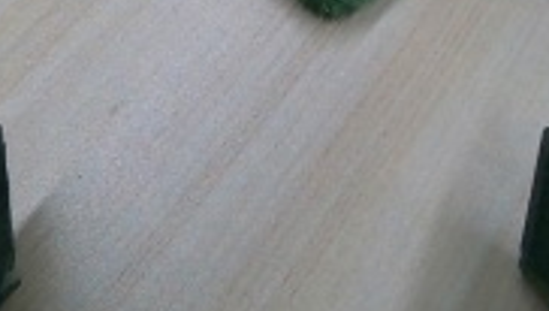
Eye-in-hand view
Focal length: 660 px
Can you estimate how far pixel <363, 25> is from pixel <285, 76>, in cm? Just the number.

1.9

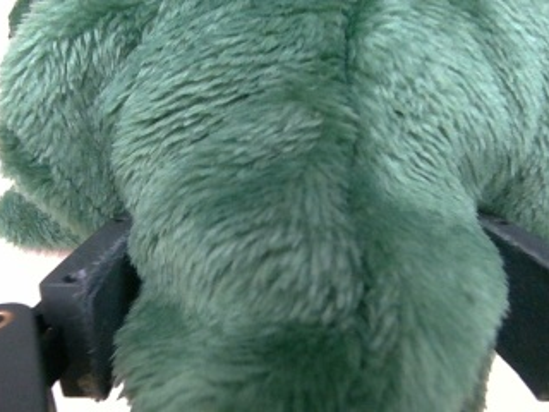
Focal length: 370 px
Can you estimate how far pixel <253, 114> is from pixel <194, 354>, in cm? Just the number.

4.2

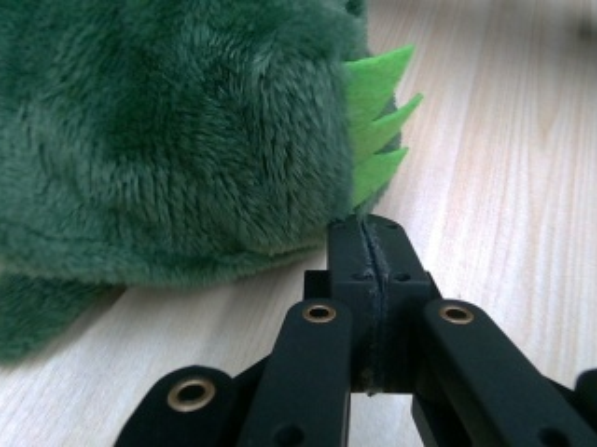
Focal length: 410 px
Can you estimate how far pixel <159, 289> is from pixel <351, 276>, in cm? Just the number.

8.0

